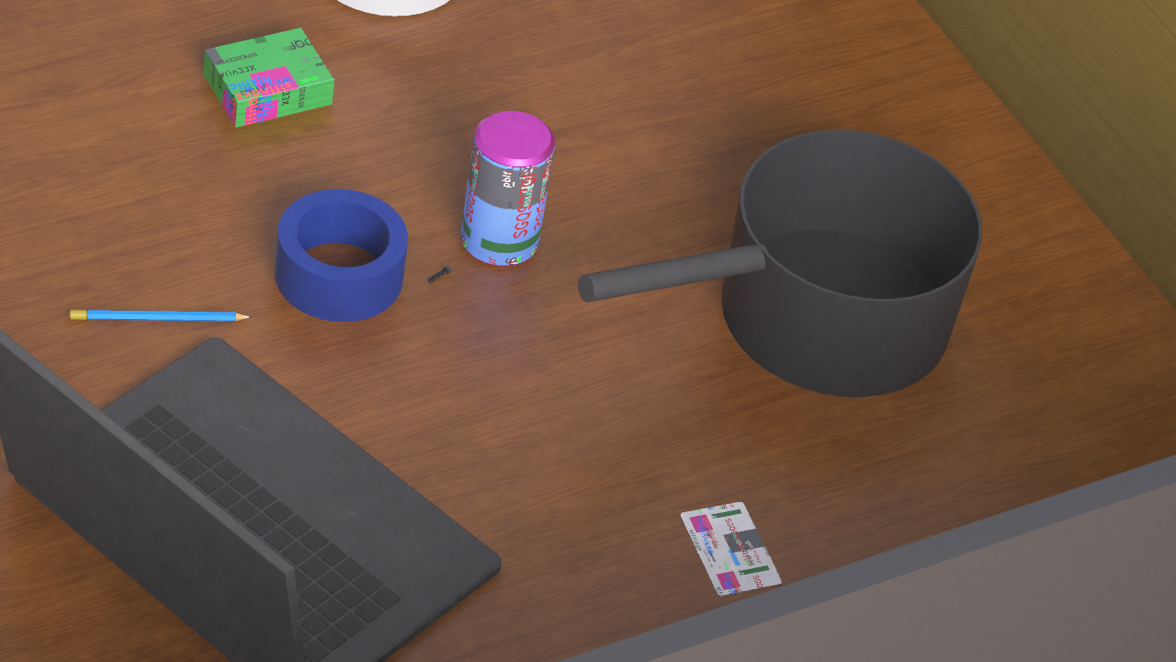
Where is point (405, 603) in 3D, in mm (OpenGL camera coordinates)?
(-137, -204, -2467)

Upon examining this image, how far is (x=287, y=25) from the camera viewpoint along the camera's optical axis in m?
2.92

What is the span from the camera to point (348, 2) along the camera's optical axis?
2.94m

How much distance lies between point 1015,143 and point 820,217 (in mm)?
233

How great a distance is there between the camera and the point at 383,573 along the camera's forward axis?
2485 millimetres

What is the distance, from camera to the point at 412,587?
247.8cm

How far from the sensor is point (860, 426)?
267.1 centimetres

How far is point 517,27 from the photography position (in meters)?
2.96

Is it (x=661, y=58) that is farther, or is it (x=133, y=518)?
(x=661, y=58)

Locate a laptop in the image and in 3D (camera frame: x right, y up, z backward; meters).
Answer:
(266, 480), at (-0.247, -0.115, -2.534)

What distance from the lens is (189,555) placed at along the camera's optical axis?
2.34m

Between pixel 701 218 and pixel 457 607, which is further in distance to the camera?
pixel 701 218

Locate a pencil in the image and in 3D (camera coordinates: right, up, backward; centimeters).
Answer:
(155,315), at (-34.7, 1.2, -264.7)

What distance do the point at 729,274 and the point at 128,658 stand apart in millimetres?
571

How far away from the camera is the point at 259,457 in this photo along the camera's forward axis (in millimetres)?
2549

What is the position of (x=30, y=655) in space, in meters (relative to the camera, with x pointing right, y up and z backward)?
(-0.407, -0.236, -2.404)

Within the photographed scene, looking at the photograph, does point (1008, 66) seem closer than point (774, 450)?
No

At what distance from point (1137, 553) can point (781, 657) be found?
276mm

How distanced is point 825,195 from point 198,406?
22.68 inches
